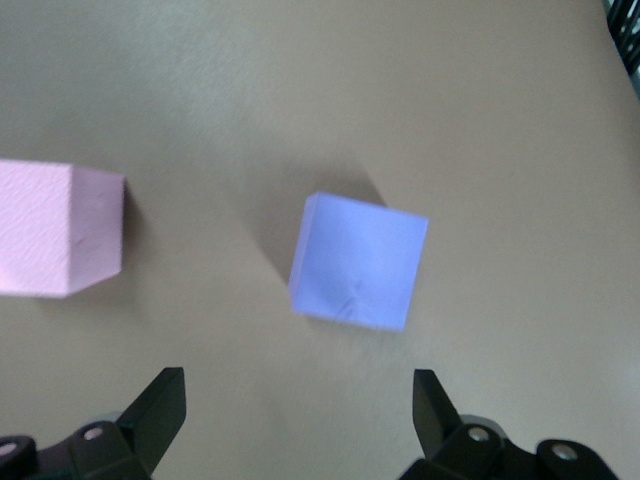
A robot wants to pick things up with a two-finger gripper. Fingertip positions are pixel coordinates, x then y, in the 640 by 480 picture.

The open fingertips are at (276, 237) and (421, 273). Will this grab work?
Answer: Yes

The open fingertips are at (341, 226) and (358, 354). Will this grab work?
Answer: No

